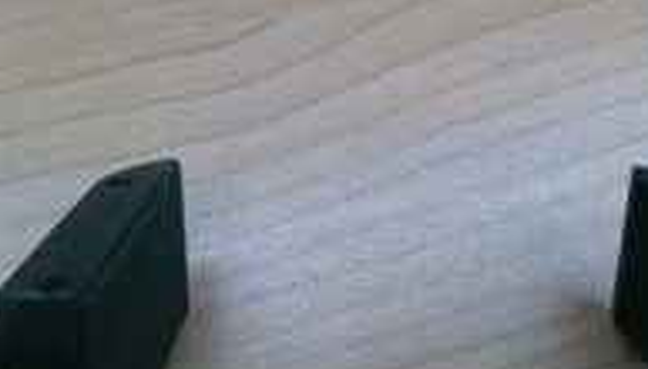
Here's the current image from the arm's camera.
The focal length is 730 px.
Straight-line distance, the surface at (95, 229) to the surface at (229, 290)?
3.9 cm

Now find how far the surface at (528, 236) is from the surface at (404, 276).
2.2 cm

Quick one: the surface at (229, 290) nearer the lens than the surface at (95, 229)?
No

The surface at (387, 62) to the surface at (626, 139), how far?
4.4 cm

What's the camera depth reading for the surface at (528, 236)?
11.8 cm

